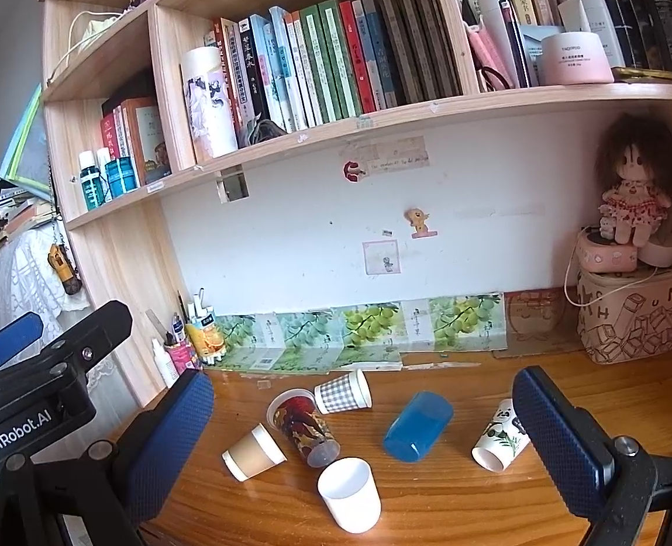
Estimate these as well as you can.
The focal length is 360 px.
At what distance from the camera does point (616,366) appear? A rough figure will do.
479 millimeters
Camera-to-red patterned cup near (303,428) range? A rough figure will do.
494 millimeters
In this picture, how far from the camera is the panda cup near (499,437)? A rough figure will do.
383 millimeters
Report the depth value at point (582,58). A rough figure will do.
240 millimeters
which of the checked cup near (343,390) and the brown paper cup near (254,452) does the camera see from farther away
the checked cup
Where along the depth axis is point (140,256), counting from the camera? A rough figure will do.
790 millimeters
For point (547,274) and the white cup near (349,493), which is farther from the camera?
point (547,274)
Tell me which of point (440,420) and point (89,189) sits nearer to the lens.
point (440,420)
